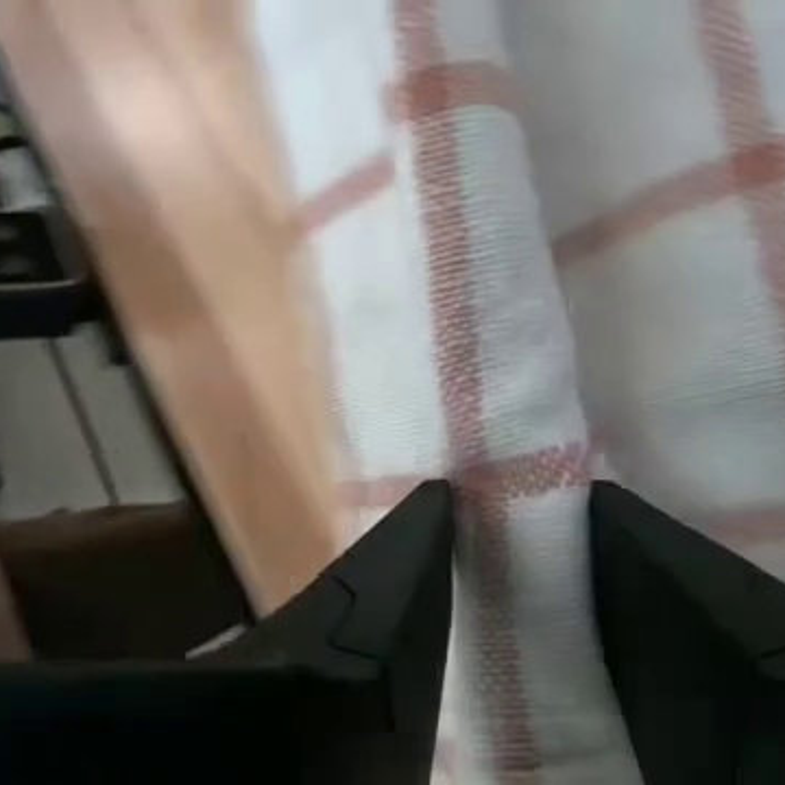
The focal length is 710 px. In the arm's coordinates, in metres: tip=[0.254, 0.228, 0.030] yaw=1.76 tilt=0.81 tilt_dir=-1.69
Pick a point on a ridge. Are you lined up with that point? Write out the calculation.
Ridge: at (517, 544)
Spot straight below the gripper: (530, 515)
Offset right in the image ~ 0.003 m
Offset up in the image ~ -0.003 m
Image right, in the arm's axes = (cos(yaw), sin(yaw)) = (cos(1.76), sin(1.76)) = (-0.188, 0.982)
Image up, in the arm's axes = (-sin(yaw), cos(yaw)) = (-0.982, -0.188)
Move = offset right * image right + offset up * image up = 0.003 * (-0.188, 0.982) + (-0.003) * (-0.982, -0.188) = (0.002, 0.004) m
Goal = tip + move = (0.254, 0.228) + (0.002, 0.004) = (0.256, 0.232) m
Length of the move = sqrt(0.002**2 + 0.004**2) = 0.004 m
Lined up (within 0.02 m)? 0.004 < 0.02, so yes
